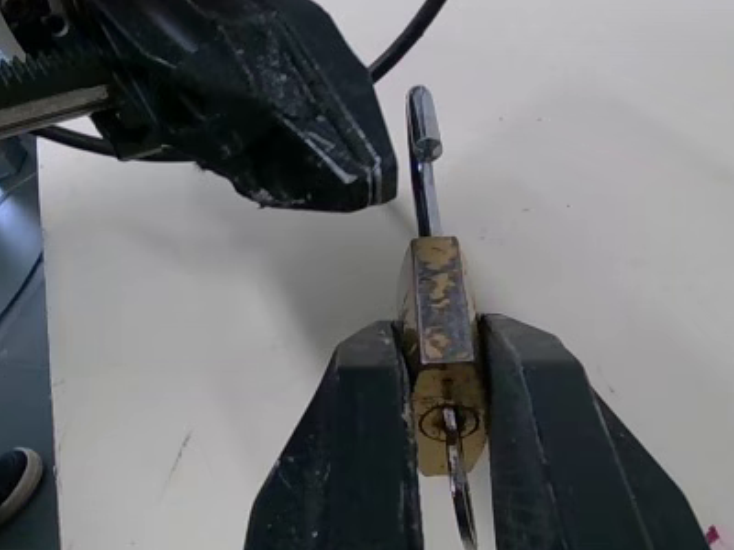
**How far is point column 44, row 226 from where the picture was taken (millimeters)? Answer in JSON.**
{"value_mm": 331}

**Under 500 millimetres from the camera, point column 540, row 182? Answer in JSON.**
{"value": true}

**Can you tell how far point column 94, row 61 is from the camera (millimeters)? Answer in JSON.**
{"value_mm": 135}

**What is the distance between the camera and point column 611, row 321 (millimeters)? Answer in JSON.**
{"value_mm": 218}

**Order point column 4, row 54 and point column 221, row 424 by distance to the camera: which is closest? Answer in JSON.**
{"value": "point column 4, row 54"}

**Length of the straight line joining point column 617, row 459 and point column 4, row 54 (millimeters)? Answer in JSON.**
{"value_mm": 146}

